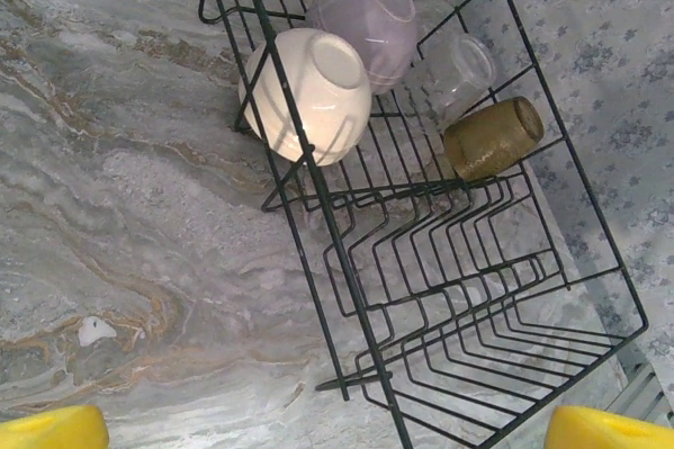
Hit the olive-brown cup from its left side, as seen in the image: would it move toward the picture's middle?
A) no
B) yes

A

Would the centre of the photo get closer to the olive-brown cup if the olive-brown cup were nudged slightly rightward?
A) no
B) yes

A

